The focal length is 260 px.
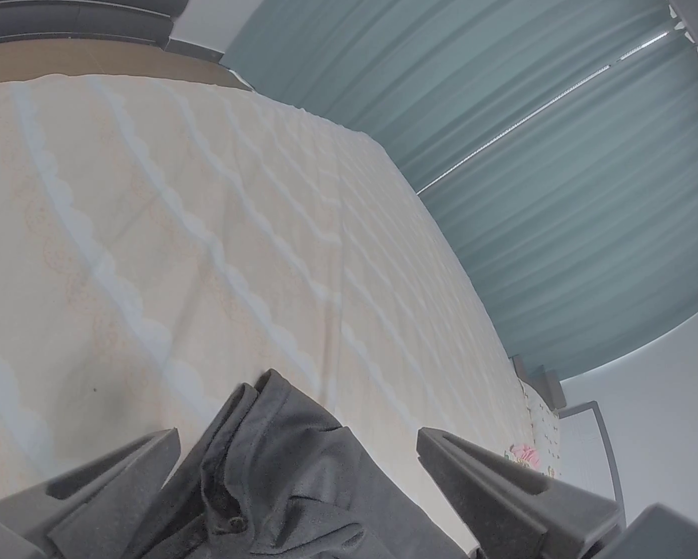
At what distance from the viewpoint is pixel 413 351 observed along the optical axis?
0.354 metres

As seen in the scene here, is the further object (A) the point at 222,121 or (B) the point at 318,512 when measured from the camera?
(A) the point at 222,121

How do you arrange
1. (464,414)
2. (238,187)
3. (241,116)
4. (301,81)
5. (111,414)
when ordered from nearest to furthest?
(111,414), (238,187), (241,116), (464,414), (301,81)

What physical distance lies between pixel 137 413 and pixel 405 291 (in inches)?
15.82

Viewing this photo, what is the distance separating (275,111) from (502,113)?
4.521 feet

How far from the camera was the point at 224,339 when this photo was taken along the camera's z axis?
0.483 ft

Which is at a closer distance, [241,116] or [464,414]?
[241,116]

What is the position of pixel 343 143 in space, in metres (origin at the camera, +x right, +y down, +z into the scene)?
(-0.004, -0.357, 0.653)

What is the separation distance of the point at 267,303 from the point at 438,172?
1502mm

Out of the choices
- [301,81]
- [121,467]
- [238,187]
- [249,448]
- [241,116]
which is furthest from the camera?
[301,81]

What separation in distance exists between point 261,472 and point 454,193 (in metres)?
1.589

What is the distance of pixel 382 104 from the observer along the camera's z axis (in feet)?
4.522

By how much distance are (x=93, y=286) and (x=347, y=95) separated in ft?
5.648

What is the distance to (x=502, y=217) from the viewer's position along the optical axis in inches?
55.48

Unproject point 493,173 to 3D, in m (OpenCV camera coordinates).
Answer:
(0.802, -0.583, 1.334)

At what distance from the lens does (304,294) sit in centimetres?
23.2

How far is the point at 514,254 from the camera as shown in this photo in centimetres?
146.8

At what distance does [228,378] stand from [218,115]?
305 mm

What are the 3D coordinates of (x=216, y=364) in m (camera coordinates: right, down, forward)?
(-0.078, 0.050, 0.135)

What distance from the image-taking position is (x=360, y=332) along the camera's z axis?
27.1 cm

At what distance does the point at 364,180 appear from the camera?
0.604m

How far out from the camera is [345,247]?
0.343 metres

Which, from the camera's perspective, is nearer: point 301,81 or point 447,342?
point 447,342
